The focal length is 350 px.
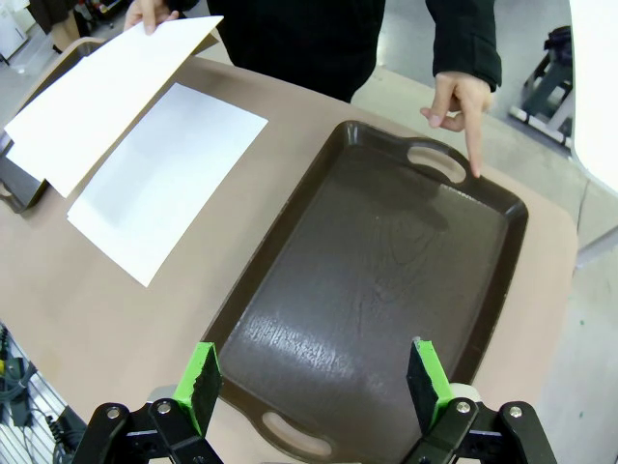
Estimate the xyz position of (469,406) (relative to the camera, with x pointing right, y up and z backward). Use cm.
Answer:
(4.7, -4.9, -8.9)

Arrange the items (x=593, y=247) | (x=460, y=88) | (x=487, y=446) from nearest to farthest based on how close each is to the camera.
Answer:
(x=487, y=446) < (x=460, y=88) < (x=593, y=247)

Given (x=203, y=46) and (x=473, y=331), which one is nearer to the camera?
(x=473, y=331)

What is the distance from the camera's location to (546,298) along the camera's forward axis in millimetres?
392

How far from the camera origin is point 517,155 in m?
1.556

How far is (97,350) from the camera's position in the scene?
0.396 m

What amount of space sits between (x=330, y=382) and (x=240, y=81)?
48.2 centimetres

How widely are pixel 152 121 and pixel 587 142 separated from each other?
792mm

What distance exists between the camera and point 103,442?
7.0 cm

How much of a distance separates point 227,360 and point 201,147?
30.9 cm

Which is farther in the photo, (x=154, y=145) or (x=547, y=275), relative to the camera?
(x=154, y=145)

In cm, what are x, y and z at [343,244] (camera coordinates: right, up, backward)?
(3.9, -0.1, -42.5)

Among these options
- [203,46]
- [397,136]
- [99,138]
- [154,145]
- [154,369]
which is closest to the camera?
[99,138]

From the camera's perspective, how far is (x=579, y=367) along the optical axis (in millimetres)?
1150

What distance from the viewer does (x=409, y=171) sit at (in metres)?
0.455

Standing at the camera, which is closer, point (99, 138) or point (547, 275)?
point (99, 138)

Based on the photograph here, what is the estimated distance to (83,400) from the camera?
0.371 metres

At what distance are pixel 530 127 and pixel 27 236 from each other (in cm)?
217.1

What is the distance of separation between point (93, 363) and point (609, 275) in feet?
6.537

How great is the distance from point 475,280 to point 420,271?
2.88 inches

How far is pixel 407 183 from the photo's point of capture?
449 mm

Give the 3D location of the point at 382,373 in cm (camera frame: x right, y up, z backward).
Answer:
(8.0, -14.7, -36.9)

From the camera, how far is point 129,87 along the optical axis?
363 mm
